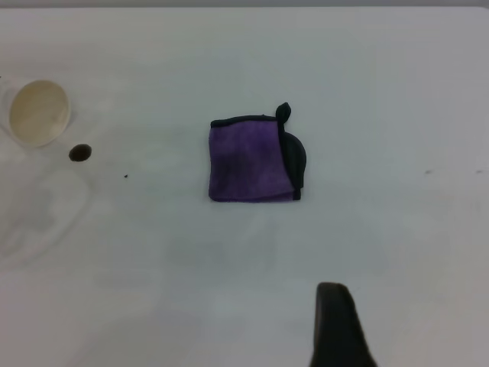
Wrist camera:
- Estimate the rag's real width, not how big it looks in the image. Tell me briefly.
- Roughly 12.1 cm.
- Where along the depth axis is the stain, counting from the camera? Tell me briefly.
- Approximately 60.8 cm.
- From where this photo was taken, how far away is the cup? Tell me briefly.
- Maybe 63.3 cm.
